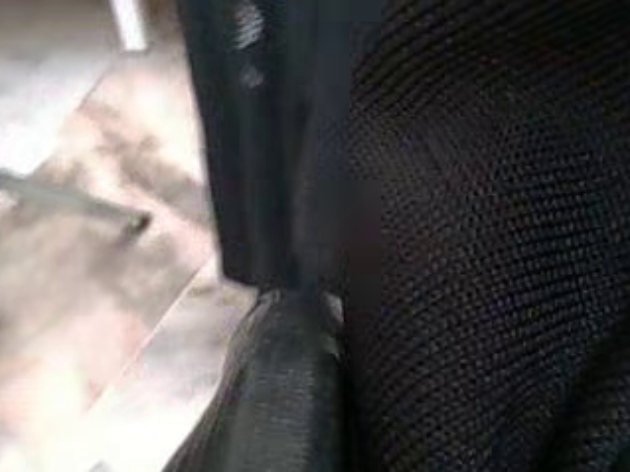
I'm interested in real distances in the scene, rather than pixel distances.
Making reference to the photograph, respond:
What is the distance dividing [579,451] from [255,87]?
0.412 meters

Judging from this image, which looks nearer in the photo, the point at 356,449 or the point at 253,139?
the point at 356,449

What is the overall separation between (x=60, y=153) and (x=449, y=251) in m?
1.118

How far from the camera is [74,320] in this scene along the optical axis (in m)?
0.926

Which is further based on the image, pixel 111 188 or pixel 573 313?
pixel 111 188

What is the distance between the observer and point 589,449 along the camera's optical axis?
58 millimetres

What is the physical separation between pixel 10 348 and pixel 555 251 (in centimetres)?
92.3

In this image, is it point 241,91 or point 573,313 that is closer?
point 573,313

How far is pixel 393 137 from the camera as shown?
2.70 inches

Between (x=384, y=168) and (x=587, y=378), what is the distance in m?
0.024

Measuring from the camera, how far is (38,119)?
1.166 m

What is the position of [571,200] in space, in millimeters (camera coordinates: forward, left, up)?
(61, -20, 3)

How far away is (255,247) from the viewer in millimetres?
588

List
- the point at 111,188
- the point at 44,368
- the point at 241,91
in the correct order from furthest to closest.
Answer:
the point at 111,188 → the point at 44,368 → the point at 241,91

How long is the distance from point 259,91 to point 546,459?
409mm

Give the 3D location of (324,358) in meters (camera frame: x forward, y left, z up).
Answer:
(0.068, -0.001, -0.011)

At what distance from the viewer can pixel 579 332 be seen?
60 mm

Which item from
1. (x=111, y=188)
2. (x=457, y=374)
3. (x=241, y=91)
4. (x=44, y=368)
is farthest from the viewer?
(x=111, y=188)

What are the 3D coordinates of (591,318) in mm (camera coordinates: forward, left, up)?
(60, -22, -6)

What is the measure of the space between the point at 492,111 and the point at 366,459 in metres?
0.030

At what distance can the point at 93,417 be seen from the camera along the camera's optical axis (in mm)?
842

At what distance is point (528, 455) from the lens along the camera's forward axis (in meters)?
0.059

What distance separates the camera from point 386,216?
67 mm
